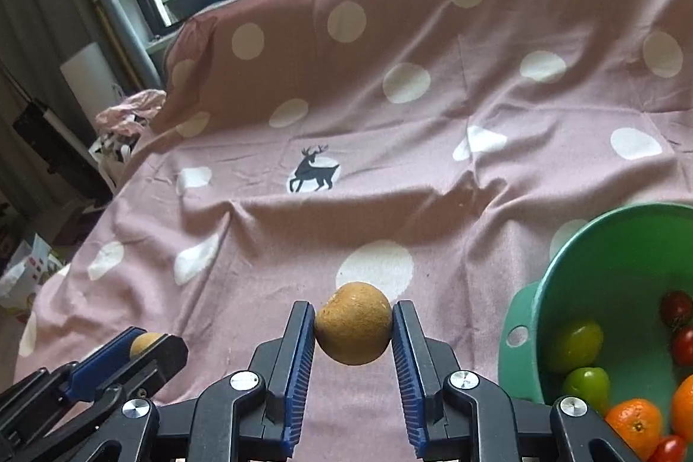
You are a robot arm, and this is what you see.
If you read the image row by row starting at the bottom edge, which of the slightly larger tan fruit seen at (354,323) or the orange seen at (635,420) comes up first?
the orange
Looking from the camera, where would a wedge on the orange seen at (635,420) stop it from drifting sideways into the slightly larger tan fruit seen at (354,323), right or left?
left
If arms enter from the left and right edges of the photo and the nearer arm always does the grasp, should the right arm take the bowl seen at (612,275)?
yes
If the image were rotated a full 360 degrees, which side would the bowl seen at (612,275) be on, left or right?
right
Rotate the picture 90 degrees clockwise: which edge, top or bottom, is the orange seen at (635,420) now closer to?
bottom
